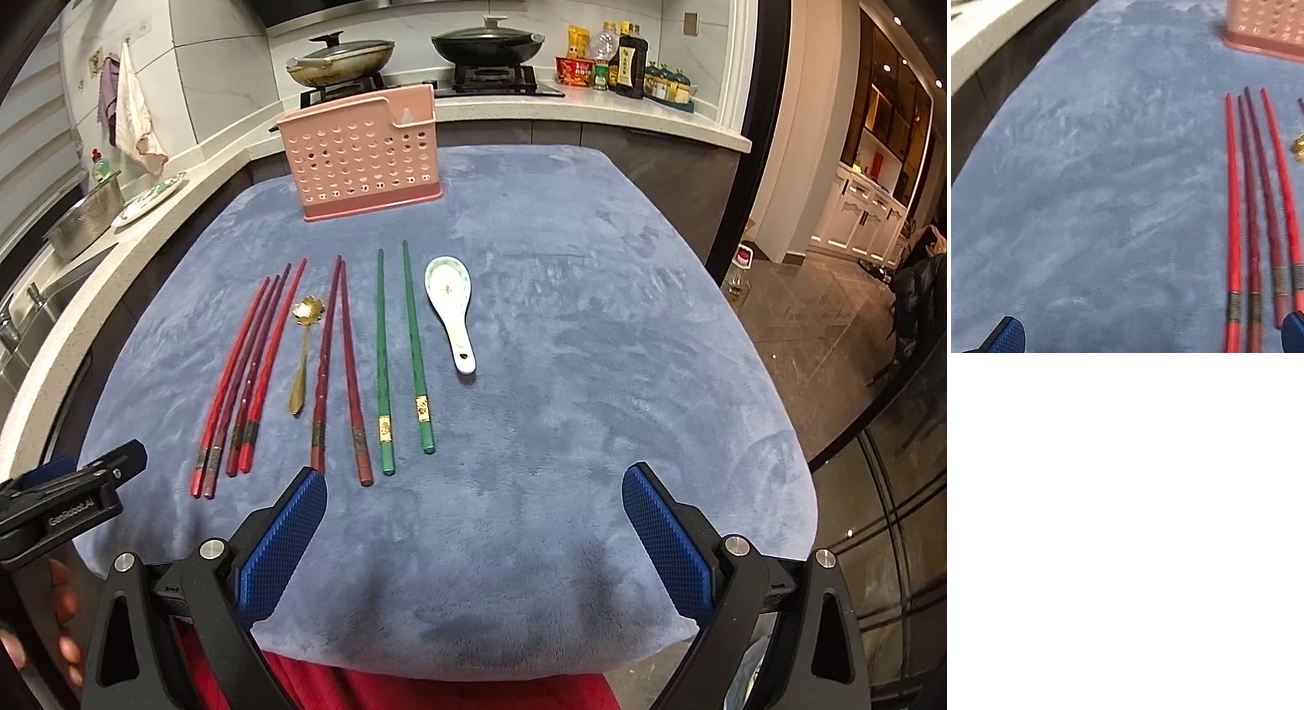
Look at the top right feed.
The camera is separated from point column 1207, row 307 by one hundred sixty-nine millimetres.
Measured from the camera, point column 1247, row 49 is three hundred sixty-eight millimetres away.
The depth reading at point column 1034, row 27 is four hundred sixty-eight millimetres.
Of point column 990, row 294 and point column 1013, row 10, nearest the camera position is point column 990, row 294.
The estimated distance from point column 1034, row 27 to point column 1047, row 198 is three hundred seventy millimetres.
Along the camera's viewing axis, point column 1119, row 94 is three hundred nine millimetres out.
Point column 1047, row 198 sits two hundred thirty millimetres from the camera.
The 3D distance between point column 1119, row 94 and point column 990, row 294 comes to two hundred seventeen millimetres.
